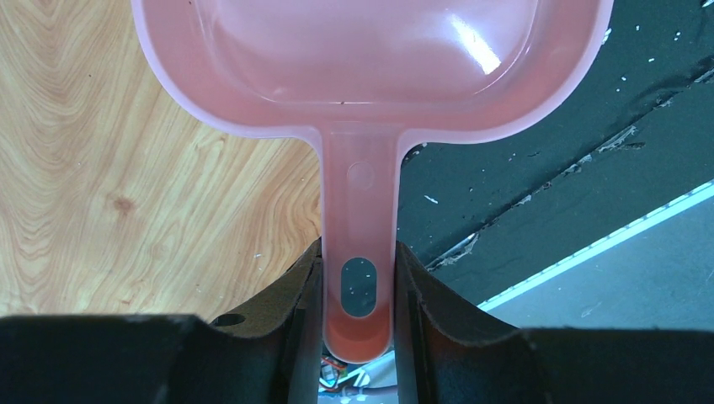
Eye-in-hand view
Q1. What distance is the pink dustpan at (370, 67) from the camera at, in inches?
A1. 5.2

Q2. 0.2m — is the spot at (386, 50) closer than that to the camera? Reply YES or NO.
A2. YES

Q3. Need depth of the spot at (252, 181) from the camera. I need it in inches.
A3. 8.4

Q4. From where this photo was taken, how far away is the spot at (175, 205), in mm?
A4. 234

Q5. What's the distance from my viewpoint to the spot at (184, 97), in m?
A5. 0.112

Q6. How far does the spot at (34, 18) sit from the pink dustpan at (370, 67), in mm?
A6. 159

